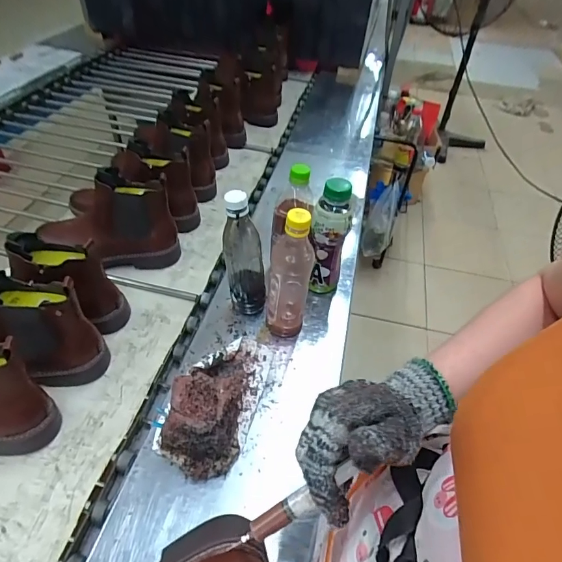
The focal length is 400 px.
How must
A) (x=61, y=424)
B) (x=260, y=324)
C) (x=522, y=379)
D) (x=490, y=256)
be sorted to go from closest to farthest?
(x=522, y=379)
(x=61, y=424)
(x=260, y=324)
(x=490, y=256)

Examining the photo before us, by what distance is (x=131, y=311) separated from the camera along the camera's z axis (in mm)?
672

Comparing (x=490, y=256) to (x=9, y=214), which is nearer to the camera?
(x=9, y=214)

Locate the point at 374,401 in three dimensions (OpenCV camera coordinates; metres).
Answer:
(0.074, 0.096, 0.317)

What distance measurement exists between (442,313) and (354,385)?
1.626 m

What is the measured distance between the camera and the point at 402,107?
1.469m

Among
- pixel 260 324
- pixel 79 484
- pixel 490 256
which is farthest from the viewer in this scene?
pixel 490 256

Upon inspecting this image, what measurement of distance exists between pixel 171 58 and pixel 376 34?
3.039 feet

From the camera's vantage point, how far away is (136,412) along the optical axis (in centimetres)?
55.0

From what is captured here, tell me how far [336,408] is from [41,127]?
118.3cm

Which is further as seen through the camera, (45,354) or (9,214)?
(9,214)

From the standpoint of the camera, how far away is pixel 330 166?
1.163 m

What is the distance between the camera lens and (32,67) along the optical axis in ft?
4.135

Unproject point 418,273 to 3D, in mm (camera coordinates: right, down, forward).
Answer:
(633, -34, 1834)

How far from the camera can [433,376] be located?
1.144 ft

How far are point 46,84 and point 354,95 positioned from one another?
1.107m

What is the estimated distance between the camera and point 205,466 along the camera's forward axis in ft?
1.510

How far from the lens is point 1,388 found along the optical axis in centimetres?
44.8

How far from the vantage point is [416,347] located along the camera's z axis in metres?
1.566

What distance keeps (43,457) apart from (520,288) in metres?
0.589

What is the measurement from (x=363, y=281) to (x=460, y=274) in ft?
1.470

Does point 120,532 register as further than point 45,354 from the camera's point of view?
No

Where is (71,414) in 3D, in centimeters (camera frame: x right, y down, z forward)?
(-28.7, 18.3, 54.7)
